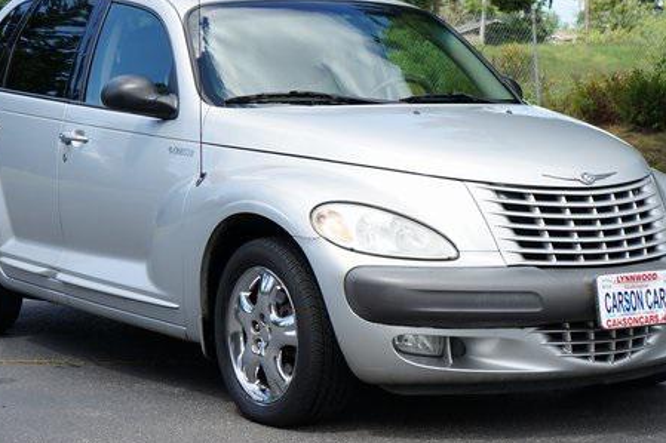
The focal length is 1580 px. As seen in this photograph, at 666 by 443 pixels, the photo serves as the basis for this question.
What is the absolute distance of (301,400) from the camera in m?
6.10

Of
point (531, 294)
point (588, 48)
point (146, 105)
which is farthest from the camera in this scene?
point (588, 48)

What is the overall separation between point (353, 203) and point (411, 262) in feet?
1.10

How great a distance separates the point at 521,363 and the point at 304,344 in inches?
32.2

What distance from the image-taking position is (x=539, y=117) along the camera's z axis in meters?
6.92

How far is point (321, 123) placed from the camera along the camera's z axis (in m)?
6.47

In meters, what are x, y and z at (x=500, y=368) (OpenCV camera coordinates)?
(0.62, 0.55, 5.91)

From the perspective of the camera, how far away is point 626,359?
6.15 metres

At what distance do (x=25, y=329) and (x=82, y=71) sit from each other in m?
1.82

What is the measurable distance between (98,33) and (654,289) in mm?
3095

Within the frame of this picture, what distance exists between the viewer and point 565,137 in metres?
6.51

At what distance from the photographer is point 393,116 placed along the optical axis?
6.63 m

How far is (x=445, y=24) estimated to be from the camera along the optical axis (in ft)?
26.7

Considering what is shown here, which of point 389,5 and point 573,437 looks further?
point 389,5

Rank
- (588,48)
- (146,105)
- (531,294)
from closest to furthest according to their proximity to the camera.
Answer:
1. (531,294)
2. (146,105)
3. (588,48)

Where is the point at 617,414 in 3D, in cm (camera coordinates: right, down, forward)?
(119, 81, 664)

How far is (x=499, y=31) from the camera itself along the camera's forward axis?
3263cm

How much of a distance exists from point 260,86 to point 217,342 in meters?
1.15

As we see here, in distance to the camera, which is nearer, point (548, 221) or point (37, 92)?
point (548, 221)

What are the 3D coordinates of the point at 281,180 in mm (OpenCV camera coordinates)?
(-204, -163, 6233)

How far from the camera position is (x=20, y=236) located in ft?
26.2

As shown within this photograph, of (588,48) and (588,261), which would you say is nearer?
(588,261)

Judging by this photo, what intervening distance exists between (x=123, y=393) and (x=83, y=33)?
1.90m
